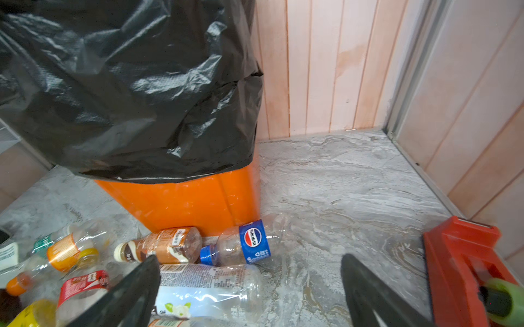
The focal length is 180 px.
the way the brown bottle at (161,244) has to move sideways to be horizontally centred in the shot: right.
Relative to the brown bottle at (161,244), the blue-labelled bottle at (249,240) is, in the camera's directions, 5.6 in right, 0.5 in up and 0.7 in back.
